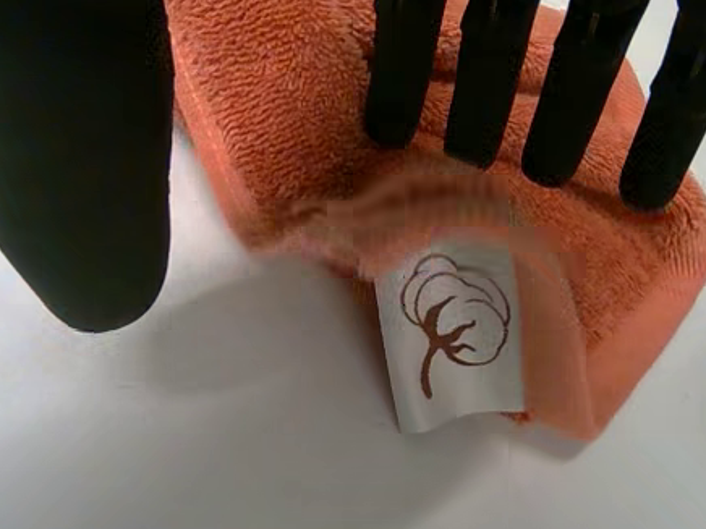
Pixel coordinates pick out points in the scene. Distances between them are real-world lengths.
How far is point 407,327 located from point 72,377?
8.0cm

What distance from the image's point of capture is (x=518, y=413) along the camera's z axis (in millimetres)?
171

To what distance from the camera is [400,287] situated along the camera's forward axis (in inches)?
6.34

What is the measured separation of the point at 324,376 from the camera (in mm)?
165

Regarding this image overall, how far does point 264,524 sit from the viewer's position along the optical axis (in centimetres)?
14.3

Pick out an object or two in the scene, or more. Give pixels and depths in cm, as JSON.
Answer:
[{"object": "white label", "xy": [455, 335], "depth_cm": 16.3}]

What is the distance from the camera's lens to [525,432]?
0.174m

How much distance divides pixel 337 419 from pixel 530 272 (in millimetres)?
62

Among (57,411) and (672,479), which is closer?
(57,411)

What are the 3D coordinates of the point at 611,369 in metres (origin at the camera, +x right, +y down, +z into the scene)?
(0.073, 0.030, 0.174)

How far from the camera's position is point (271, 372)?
0.161m

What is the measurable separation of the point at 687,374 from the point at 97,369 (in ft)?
0.586

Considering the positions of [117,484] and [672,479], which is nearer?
[117,484]

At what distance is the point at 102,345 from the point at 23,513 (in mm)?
40

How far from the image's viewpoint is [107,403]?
149mm

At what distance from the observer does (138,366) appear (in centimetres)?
15.5

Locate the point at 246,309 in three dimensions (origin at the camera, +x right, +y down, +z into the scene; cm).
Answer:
(-2.7, 1.2, 16.8)
